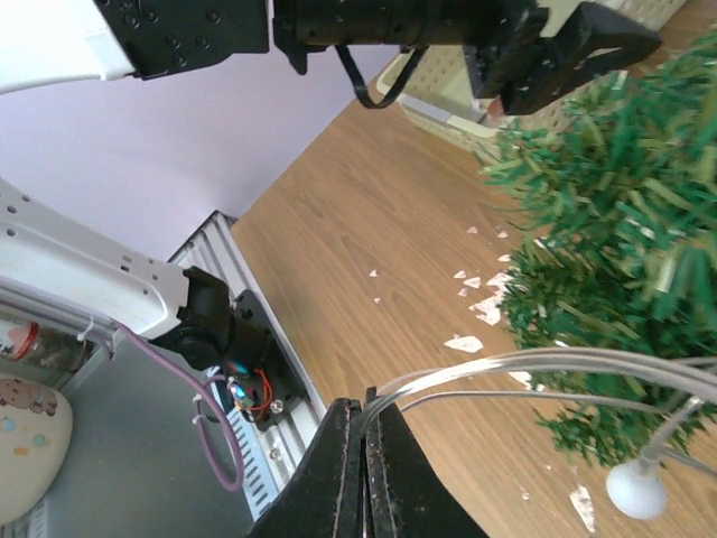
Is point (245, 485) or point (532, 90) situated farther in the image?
point (245, 485)

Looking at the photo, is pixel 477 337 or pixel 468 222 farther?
pixel 468 222

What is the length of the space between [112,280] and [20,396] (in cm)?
44.5

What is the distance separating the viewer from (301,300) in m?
0.555

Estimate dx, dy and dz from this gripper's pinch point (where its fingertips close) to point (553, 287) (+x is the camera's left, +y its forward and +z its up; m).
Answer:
(-0.081, 0.088, 0.026)

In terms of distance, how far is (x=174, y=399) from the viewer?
1.980ft

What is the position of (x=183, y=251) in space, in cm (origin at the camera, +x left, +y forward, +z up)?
(31.2, 77.0, 3.4)

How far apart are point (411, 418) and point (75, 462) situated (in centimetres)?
56.5

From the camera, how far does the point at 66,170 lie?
24.27 inches

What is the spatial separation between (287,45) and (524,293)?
0.179m

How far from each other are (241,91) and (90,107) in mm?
207

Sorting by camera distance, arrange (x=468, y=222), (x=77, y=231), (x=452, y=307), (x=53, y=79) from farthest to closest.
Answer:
(x=468, y=222) > (x=452, y=307) > (x=77, y=231) > (x=53, y=79)

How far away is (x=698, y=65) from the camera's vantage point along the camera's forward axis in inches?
5.18

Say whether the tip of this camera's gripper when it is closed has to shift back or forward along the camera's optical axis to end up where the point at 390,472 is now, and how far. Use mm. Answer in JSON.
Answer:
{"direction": "back", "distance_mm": 35}

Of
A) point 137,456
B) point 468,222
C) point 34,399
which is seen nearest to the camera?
point 468,222

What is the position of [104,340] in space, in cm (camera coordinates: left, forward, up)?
(44.9, 76.4, -12.2)

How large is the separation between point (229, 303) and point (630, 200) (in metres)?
0.418

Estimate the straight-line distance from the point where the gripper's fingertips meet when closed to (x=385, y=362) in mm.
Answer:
360

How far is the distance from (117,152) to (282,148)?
0.254 metres

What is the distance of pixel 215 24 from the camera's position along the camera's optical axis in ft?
0.672

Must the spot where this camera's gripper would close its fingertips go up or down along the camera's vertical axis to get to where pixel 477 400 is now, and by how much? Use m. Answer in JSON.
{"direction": "down", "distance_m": 0.081}

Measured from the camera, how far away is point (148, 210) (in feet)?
2.326

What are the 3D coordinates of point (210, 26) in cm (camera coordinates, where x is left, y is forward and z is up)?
(7.1, 20.6, 11.6)

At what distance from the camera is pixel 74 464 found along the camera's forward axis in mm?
661

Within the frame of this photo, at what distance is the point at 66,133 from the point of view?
590 millimetres

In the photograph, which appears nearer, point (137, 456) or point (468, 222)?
point (468, 222)

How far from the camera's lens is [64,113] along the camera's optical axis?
1.887ft
